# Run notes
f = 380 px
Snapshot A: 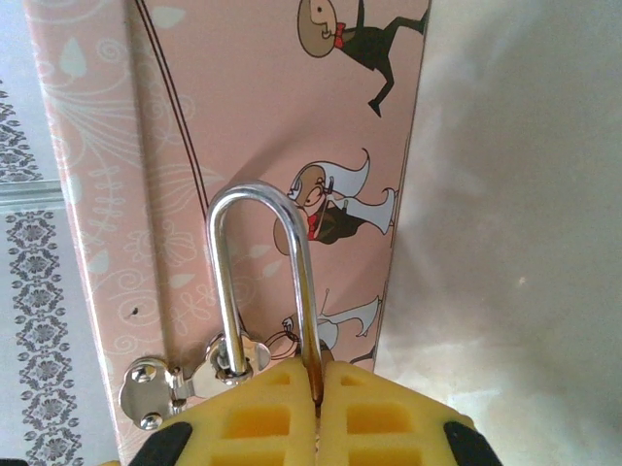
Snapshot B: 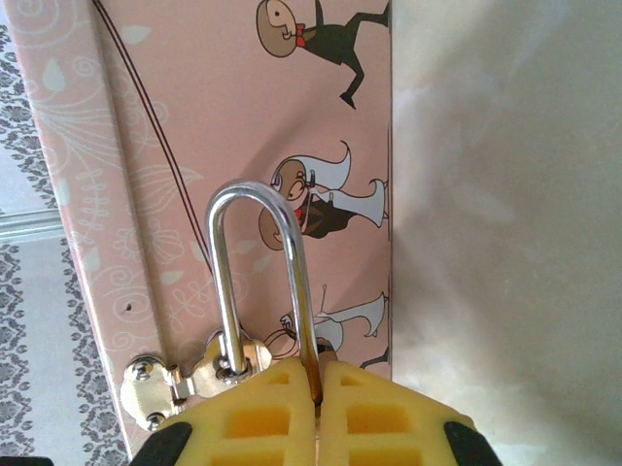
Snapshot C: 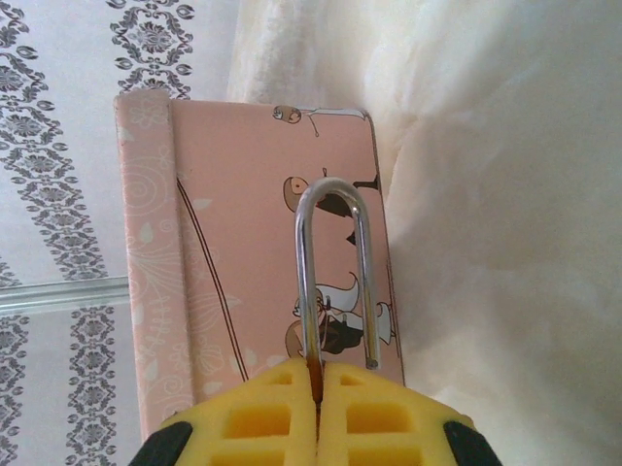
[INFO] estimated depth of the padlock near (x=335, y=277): 12.7 centimetres
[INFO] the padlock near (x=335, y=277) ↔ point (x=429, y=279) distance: 3.0 centimetres
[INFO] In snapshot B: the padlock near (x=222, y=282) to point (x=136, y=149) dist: 3.7 centimetres
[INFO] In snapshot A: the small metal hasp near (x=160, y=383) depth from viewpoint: 11.0 centimetres
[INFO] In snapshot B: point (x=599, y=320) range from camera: 6.5 centimetres
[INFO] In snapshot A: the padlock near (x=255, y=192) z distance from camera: 9.0 centimetres
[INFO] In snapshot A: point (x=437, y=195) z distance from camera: 10.4 centimetres
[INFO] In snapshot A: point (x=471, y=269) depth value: 9.8 centimetres
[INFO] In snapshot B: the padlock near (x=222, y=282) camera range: 9.5 centimetres
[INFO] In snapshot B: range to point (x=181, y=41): 8.4 centimetres
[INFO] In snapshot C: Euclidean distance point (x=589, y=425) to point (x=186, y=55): 40.6 centimetres
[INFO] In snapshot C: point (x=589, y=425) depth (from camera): 7.6 centimetres
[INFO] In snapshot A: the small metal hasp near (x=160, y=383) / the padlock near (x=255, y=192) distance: 6.4 centimetres
